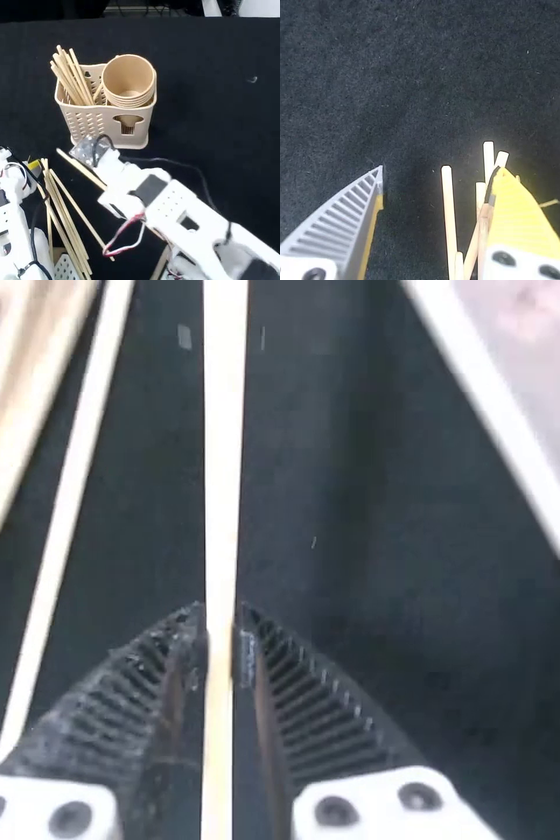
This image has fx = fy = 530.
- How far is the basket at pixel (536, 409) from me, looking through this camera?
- It's roughly 16.2 cm from the lens.
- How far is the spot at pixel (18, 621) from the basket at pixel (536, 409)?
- roughly 17.3 cm
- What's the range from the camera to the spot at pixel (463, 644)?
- Maybe 17.5 cm.
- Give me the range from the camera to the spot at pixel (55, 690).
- It's 17.1 cm away.
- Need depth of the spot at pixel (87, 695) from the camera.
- Approximately 9.6 cm.
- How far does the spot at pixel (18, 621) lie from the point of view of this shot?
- Somewhere near 16.7 cm.
